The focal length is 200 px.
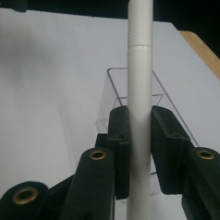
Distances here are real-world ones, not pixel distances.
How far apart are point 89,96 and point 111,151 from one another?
0.916 feet

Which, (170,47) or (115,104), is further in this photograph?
(170,47)

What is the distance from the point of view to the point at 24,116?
29.0cm

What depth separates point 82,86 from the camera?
14.08 inches

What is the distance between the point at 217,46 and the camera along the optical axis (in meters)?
1.493

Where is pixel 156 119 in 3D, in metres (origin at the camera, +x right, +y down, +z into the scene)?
(0.021, 0.004, 0.089)

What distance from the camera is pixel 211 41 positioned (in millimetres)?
1437

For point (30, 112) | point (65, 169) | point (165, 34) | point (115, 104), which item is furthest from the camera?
point (165, 34)

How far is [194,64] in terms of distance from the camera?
490 mm

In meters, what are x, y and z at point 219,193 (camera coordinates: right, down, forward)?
(0.028, 0.022, 0.050)

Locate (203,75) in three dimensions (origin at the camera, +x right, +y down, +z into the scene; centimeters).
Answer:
(22.4, -8.3, 46.8)

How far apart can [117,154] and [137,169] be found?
0.030m

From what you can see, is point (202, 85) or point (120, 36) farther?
point (120, 36)

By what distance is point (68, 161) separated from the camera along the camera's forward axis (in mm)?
262

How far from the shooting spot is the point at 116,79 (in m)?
0.243

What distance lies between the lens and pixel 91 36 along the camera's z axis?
47.2cm

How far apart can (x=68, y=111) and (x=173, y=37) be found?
1.337 ft

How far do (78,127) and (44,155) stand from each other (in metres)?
0.062

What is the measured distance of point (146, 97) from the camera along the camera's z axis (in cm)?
9.6

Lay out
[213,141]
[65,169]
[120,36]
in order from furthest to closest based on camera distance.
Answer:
[120,36], [213,141], [65,169]

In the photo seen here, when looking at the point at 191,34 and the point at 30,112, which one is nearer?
the point at 30,112

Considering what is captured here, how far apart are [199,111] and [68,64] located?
26.8cm
